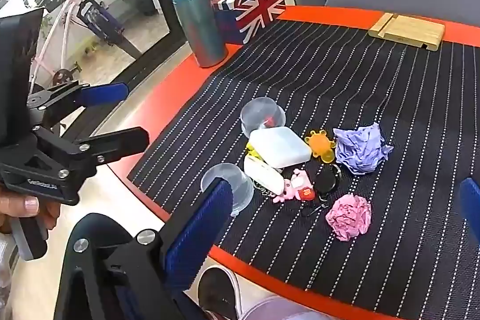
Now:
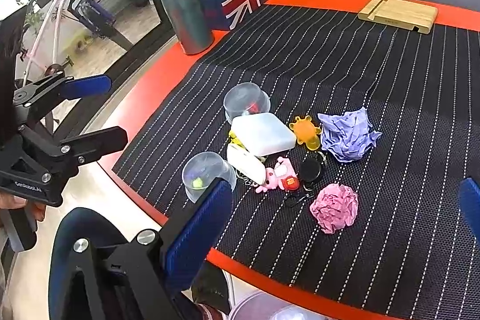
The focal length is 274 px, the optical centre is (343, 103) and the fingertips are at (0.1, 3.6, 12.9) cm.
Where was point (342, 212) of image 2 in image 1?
[357, 220]
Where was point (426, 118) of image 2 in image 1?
[435, 133]
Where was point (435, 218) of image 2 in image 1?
[443, 227]
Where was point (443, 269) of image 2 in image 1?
[450, 274]
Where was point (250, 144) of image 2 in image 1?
[268, 156]
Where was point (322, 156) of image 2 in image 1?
[336, 169]
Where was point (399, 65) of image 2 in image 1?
[408, 81]
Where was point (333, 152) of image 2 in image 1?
[348, 165]
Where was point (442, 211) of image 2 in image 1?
[449, 220]
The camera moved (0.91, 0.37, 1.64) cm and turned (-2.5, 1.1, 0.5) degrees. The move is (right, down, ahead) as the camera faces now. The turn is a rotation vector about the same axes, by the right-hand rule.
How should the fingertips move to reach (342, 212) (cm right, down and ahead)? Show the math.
Same point in image 1: (357, 220)
Lens distortion: too large to triangulate
Estimated depth ~ 21.1 cm
Right of the camera ~ 0.0 cm
Down from the camera ~ 8.9 cm
From the fingertips = (right, down, depth) - fingertips = (0.0, 8.9, 21.1) - (0.1, 3.6, 12.9) = (-0.1, 5.3, 8.2) cm
Between the fingers? no
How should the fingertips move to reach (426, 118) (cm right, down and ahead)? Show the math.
Same point in image 1: (435, 133)
Lens distortion: small
With the camera's turn undone = (435, 133) rotated by (2.5, -1.1, -0.5) degrees = (429, 120)
Shift in x = 429 - 426 = 3 px, too small to triangulate
Estimated depth ~ 29.6 cm
Right of the camera ~ 9.3 cm
Down from the camera ~ 1.7 cm
From the fingertips = (right, down, depth) - fingertips = (9.3, 1.7, 29.6) - (0.1, 3.6, 12.9) = (9.2, -1.9, 16.7) cm
Between the fingers? no
